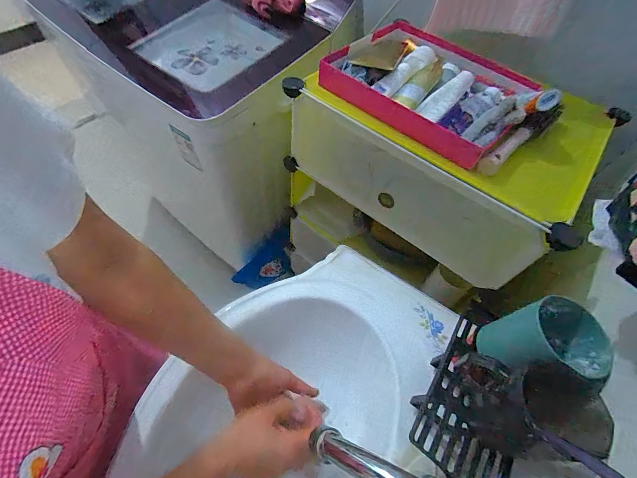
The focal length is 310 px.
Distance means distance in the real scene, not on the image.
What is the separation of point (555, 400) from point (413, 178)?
31.7cm

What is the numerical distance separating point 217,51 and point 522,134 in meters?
0.601

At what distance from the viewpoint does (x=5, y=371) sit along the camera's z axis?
182 millimetres

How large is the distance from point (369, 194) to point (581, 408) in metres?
0.388

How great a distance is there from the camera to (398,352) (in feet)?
1.595

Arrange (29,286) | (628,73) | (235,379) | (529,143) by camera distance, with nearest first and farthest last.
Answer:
(29,286) → (235,379) → (529,143) → (628,73)

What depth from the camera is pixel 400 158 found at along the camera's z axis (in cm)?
45.3

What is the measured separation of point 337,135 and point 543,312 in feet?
1.248

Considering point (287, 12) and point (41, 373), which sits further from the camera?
point (287, 12)

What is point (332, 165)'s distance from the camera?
0.569 m

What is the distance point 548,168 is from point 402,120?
0.718 feet

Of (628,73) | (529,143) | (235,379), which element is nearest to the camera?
(235,379)

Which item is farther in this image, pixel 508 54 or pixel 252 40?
pixel 252 40

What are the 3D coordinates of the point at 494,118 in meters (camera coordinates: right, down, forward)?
(0.260, -0.177, 0.452)

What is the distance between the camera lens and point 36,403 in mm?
197

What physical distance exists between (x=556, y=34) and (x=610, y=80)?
145mm

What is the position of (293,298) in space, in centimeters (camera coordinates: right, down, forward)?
(-4.4, 10.5, 53.5)

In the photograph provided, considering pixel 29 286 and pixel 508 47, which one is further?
pixel 508 47

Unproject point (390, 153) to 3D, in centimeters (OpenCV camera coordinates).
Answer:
(10.8, -12.8, 46.0)

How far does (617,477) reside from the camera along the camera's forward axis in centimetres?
28.0

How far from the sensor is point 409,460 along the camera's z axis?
1.309ft

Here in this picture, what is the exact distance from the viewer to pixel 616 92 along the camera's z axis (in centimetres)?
56.9

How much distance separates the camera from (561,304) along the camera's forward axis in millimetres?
347
